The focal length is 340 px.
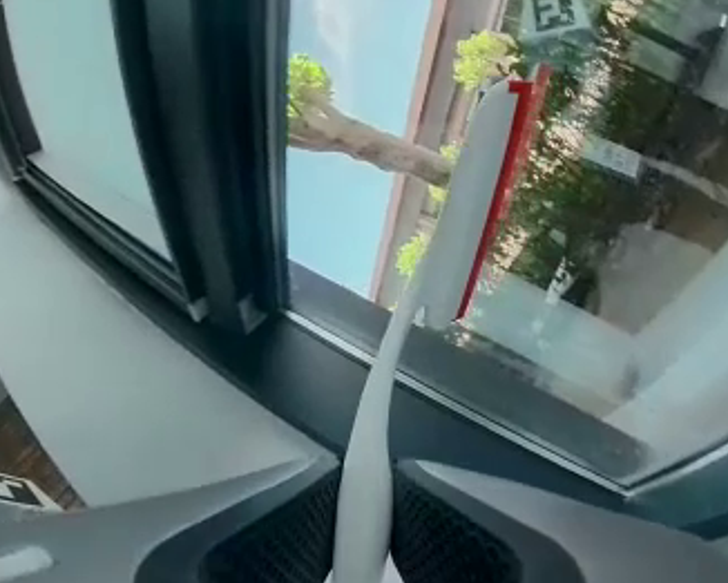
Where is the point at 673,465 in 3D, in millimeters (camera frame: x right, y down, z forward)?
(378, 211, 294)

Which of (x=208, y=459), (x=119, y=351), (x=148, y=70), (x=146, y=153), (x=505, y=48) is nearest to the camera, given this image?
(x=505, y=48)

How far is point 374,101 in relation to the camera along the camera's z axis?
11.06 inches

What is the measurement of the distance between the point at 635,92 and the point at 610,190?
0.077 metres

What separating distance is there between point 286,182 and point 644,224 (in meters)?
0.360

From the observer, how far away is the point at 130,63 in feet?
0.745

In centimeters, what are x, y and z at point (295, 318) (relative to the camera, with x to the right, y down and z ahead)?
(-10.3, 4.0, 50.5)

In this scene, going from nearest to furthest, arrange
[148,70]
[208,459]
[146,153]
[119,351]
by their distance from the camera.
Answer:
[148,70] → [146,153] → [208,459] → [119,351]

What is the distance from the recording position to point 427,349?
43.5 cm

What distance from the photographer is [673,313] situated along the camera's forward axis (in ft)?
0.791

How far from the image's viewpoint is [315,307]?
0.501 m

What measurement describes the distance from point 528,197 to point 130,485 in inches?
21.83

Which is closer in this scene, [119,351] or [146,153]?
[146,153]

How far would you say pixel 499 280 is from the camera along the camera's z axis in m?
0.329

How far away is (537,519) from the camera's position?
0.217 feet

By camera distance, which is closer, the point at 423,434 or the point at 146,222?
the point at 423,434

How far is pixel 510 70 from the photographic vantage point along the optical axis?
0.212 meters

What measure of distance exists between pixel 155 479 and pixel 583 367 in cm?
53.8

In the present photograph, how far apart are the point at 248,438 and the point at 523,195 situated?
1.424ft

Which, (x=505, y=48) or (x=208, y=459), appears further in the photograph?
(x=208, y=459)

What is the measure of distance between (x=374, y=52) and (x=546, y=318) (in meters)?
0.301

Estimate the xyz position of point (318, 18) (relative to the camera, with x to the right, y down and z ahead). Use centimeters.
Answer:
(-4.1, -23.8, 25.0)

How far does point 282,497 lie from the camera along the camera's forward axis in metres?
0.080
